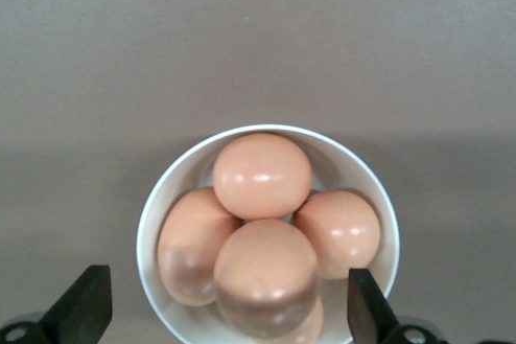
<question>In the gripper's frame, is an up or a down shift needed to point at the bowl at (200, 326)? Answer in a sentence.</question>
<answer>For pointing at the bowl at (200, 326), the required vertical shift in the end effector's frame is down.</answer>
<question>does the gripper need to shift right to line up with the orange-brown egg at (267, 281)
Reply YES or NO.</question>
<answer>YES</answer>
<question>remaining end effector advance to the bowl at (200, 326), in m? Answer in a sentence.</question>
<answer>The approach-axis offset between the TCP and the bowl at (200, 326) is 0.027 metres.</answer>
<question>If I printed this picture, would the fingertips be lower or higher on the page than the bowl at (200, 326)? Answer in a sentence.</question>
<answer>In the picture, the fingertips appear higher than the bowl at (200, 326).</answer>
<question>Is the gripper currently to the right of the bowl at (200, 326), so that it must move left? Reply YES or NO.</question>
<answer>YES</answer>
